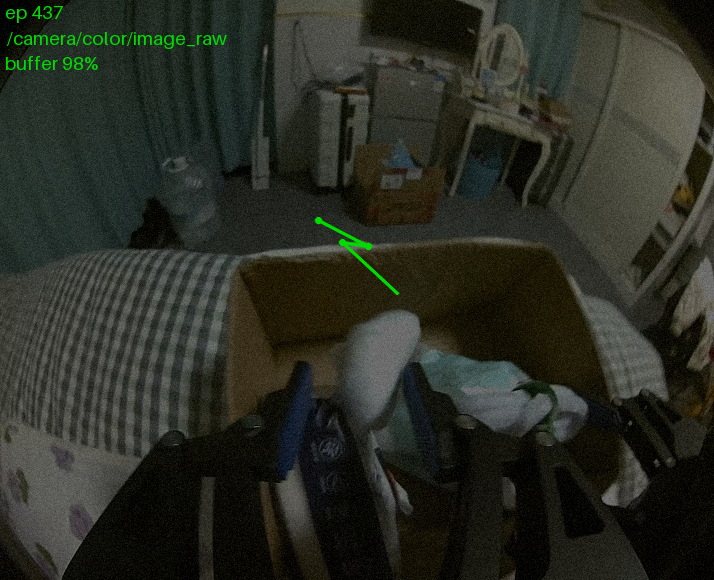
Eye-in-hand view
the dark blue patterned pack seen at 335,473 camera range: 108 mm
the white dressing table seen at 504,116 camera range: 1255 mm
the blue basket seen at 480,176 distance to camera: 1616 mm
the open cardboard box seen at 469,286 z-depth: 201 mm
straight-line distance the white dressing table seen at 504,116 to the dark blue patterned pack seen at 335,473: 1935 mm
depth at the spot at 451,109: 1458 mm
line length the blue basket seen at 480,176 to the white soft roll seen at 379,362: 1938 mm
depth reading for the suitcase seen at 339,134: 1296 mm
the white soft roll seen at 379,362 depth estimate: 107 mm
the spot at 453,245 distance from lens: 159 mm
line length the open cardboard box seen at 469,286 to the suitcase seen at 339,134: 1417 mm
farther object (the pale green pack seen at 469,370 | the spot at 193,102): The spot at 193,102
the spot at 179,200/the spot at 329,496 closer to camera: The spot at 329,496
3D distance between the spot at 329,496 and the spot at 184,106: 2111 mm
